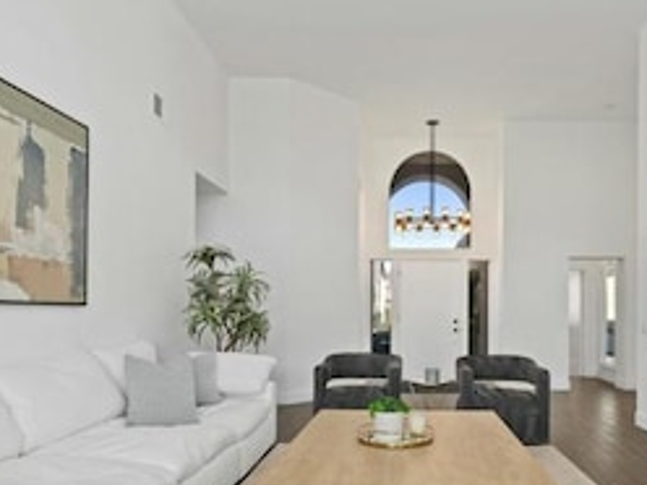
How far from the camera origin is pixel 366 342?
393 inches

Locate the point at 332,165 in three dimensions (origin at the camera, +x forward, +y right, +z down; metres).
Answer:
(8.92, 0.15, -0.87)

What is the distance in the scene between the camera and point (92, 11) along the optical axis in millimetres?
5072

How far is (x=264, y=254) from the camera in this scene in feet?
27.8

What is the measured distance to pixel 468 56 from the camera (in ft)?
25.0

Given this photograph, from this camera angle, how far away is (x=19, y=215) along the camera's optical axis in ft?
13.2

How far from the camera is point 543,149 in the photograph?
387 inches

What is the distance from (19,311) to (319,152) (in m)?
5.29

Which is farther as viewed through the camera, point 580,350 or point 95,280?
point 580,350

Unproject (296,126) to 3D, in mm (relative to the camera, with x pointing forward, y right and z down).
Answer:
(8675, -264, -1275)

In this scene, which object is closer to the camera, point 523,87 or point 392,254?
point 523,87

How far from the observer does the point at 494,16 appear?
21.7ft

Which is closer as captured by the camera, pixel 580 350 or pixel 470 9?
pixel 470 9

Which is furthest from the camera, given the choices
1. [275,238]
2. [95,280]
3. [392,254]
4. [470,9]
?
[392,254]

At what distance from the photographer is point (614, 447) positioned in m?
5.53

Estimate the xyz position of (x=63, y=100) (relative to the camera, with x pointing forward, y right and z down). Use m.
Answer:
(4.62, -1.49, -0.80)

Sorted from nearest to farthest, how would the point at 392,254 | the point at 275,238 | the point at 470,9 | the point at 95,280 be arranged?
the point at 95,280 < the point at 470,9 < the point at 275,238 < the point at 392,254

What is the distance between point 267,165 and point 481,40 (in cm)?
277

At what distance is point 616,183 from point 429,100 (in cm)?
284

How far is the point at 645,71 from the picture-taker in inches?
262

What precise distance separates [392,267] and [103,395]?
27.0ft

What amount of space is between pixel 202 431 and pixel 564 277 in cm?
692

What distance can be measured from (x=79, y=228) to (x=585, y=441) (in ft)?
13.7
